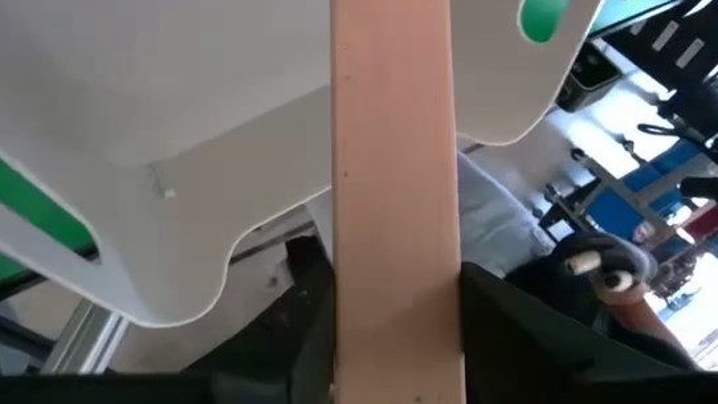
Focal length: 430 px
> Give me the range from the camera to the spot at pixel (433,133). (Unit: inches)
4.1 inches.
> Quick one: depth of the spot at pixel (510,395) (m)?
0.072 metres.
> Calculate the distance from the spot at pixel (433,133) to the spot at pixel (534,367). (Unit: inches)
2.3 inches.
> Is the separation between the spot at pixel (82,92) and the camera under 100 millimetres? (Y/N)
N.
